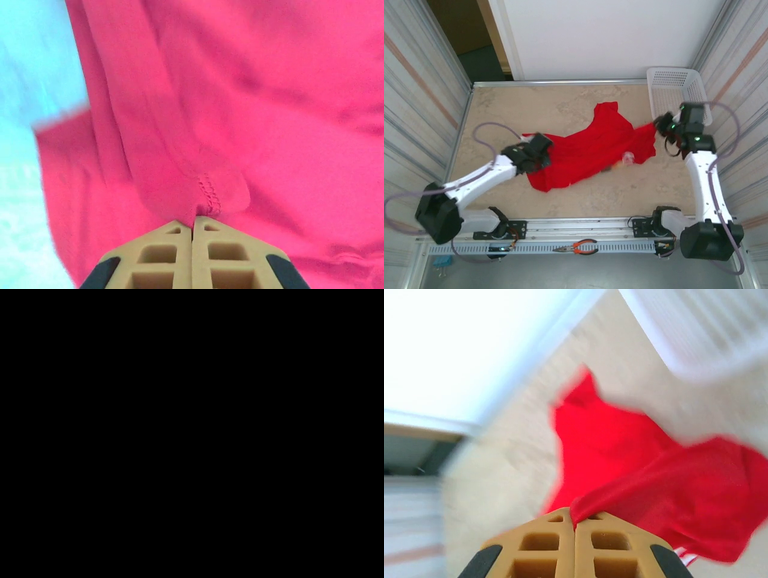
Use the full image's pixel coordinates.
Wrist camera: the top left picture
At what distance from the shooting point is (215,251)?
72 mm

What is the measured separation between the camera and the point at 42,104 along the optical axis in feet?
0.497

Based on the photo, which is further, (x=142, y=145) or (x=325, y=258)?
(x=325, y=258)

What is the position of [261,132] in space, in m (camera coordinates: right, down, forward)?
(0.048, -0.007, 0.156)

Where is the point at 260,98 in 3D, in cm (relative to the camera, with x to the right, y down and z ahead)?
(4.7, -2.9, 15.4)

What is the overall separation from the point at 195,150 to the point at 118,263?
0.095 metres

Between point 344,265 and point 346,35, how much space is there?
0.165 metres

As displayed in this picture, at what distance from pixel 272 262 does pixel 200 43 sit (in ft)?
0.425

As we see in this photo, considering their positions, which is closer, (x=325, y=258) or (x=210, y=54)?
(x=210, y=54)

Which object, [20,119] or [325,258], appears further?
[325,258]

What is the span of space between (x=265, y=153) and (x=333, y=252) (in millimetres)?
97

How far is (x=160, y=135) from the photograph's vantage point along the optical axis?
0.147 m

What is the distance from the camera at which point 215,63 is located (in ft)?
0.495

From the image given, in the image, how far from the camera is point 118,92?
14.6cm

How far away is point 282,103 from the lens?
0.509 feet

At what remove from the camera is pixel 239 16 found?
146 millimetres

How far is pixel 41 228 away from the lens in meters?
0.156
